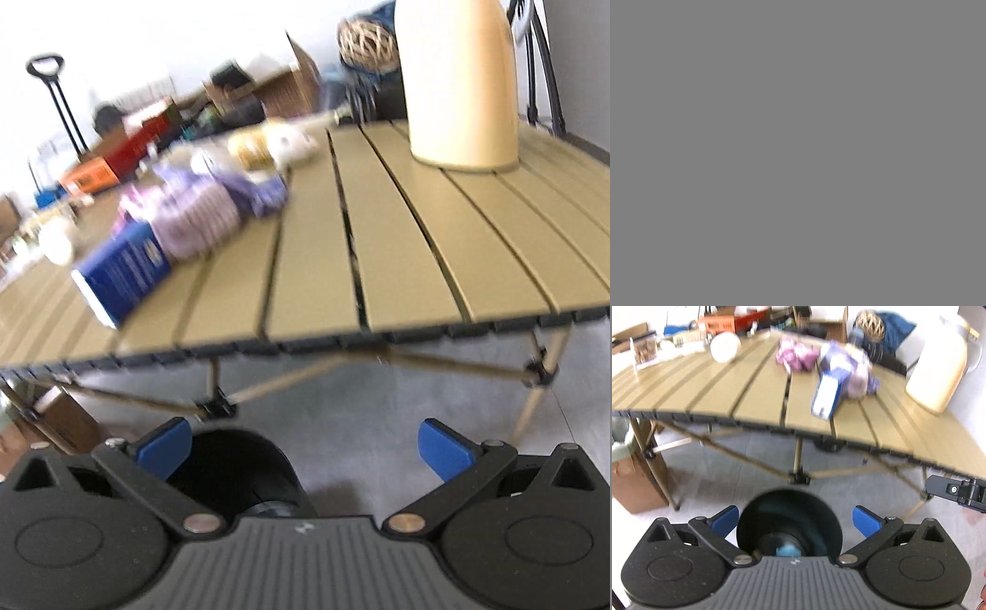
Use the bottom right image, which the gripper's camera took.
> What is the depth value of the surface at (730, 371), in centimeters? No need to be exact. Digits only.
29
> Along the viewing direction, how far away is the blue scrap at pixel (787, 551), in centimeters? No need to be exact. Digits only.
54
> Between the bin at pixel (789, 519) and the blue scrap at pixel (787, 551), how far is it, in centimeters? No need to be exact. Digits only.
14
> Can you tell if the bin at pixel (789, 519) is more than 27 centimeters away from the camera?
yes
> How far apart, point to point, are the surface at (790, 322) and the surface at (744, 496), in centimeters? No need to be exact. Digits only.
82
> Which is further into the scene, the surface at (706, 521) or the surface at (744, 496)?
surface at (744, 496)
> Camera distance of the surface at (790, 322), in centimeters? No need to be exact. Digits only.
68
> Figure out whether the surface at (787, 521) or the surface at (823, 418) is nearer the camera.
surface at (823, 418)
